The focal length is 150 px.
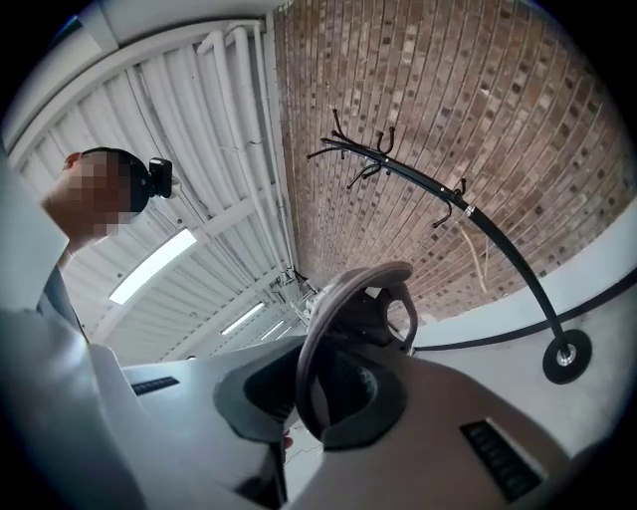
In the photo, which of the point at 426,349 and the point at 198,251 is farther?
the point at 198,251

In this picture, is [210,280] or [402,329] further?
[210,280]

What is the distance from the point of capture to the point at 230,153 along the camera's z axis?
1344 mm

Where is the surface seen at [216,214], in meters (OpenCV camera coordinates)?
(-1.292, -0.601, 1.729)

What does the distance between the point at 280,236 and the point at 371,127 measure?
1903mm

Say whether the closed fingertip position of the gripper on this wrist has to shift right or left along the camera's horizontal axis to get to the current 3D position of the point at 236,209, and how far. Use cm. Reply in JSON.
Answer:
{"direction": "left", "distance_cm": 102.6}

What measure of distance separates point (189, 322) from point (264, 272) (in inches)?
78.66

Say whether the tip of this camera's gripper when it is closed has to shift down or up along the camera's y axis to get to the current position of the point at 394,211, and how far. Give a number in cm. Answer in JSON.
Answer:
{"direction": "up", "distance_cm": 39.7}

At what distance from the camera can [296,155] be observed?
4.398 ft

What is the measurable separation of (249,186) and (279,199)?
0.462 meters

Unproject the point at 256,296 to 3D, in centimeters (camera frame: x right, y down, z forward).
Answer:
(-151.2, 92.0, 367.9)

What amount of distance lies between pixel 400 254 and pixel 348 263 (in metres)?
0.749

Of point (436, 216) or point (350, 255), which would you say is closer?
point (436, 216)

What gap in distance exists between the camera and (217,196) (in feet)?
5.209

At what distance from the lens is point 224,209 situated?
69.90 inches

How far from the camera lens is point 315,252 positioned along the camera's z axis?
240.4cm

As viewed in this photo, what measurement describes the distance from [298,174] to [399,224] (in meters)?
1.174

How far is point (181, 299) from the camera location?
2.053 meters

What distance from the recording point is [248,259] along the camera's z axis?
9.089 feet

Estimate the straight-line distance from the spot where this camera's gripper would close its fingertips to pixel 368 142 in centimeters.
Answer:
110.1

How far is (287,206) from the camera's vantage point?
2.043 meters

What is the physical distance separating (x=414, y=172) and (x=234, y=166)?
6.011 ft

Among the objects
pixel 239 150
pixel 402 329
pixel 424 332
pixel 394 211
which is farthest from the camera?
pixel 402 329

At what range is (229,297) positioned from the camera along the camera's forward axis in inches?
120.90

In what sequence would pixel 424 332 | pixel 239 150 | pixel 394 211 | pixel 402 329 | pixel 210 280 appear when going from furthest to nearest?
pixel 210 280, pixel 402 329, pixel 424 332, pixel 239 150, pixel 394 211

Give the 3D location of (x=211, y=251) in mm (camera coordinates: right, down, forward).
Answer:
(-1570, -137, 2026)

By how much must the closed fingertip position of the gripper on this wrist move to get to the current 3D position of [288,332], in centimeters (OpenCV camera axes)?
(-97.3, 254.3, 502.2)
